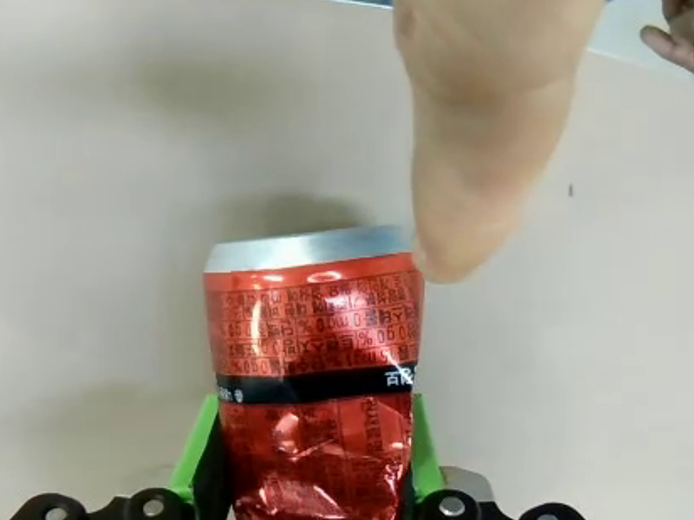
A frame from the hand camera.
[request] Work out whether the point at column 595, row 278 or the crumpled red can at column 317, row 441 is the more distant one.
[reply] the point at column 595, row 278
[request] Can you tell how far the point at column 17, row 428 is from the camera? No need to be exact.
[reply] 0.15 meters
[request] Is the distance from the camera to the point at column 184, row 487 smaller than the distance from the camera to the point at column 425, row 456?
[reply] yes
[request] Kindly provide the distance between the crumpled red can at column 317, row 441 and the point at column 595, row 278. No need to be exact.
[reply] 0.11 meters
[request] Depth of the point at column 368, row 419 from the viewer? No need to be exact.
[reply] 0.12 meters
[request] Determine whether the point at column 548, row 472 or the point at column 293, row 81 is closer to the camera.
[reply] the point at column 293, row 81
[request] how far is it the point at column 368, row 419 to the point at column 184, row 487
No need to be exact.
[reply] 0.04 meters
[request] How far would I have to move to get from the point at column 17, row 428 to the point at column 425, row 456 in a straight line? No need to be exact.
[reply] 0.11 meters
